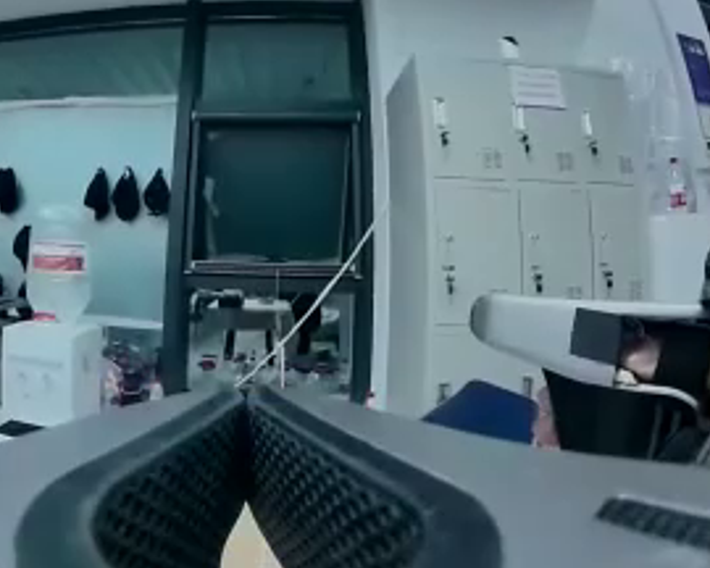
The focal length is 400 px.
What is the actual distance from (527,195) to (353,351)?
1.345 meters

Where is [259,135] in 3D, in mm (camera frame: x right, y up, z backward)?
(-573, 916, -2295)

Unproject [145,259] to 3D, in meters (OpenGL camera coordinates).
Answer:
(-1.232, 0.115, -2.162)

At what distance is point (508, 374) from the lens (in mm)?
1603

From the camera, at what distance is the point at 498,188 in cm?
156.9

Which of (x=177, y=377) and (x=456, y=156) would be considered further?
(x=177, y=377)

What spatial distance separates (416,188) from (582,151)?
782mm

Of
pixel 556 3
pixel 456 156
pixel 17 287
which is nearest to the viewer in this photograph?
pixel 456 156

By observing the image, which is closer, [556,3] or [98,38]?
[98,38]

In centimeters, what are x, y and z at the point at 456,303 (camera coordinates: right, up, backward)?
(37.6, -7.7, -154.2)

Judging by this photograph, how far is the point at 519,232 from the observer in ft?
5.226

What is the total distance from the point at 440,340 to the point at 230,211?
1.462 meters

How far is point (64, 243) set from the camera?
55.46 inches

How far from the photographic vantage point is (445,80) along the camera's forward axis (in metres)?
1.515

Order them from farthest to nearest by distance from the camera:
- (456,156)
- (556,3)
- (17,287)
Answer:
(556,3), (17,287), (456,156)

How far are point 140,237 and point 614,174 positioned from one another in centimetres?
250.7

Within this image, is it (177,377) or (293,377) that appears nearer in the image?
(177,377)

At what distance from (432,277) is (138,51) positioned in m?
2.451

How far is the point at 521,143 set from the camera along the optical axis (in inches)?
62.60

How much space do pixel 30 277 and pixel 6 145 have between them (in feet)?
4.608

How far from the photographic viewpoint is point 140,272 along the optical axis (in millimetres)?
2162

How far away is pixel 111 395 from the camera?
1844 millimetres

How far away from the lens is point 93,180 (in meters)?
2.039
